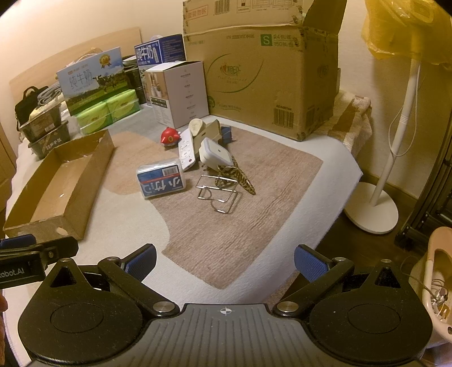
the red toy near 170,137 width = 4.6 cm
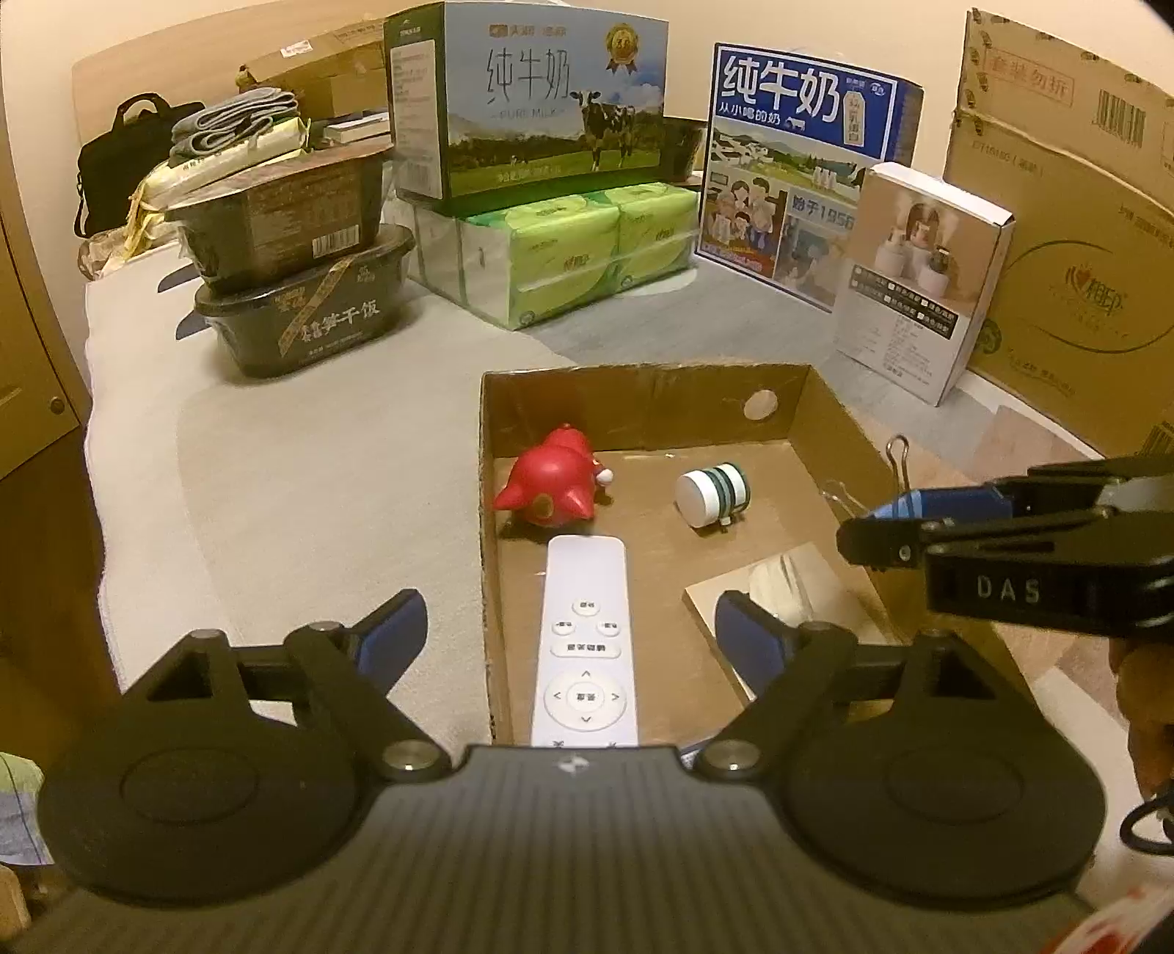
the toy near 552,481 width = 4.5 cm
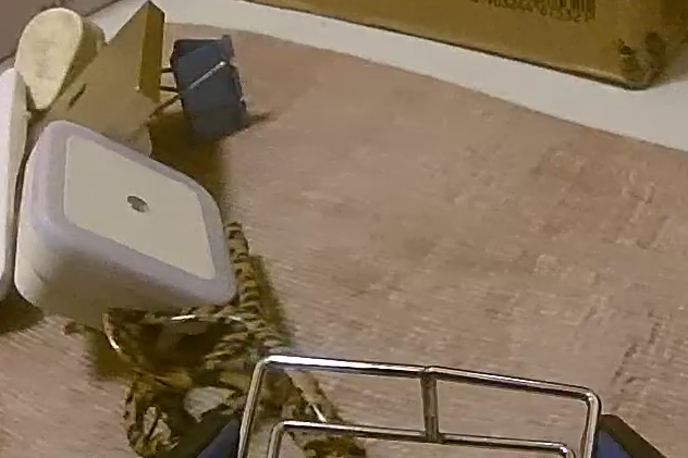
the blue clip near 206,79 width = 2.6 cm
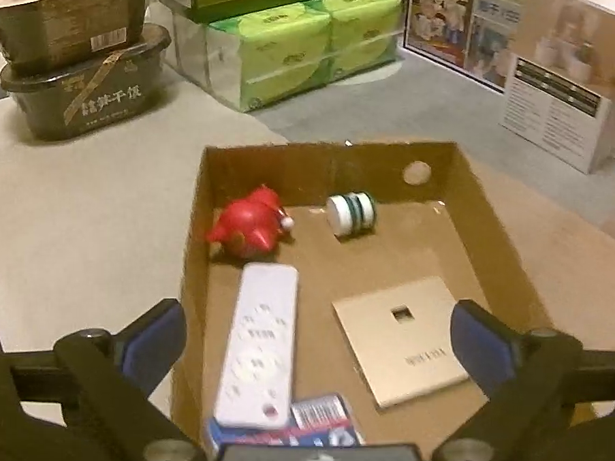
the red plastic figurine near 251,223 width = 4.6 cm
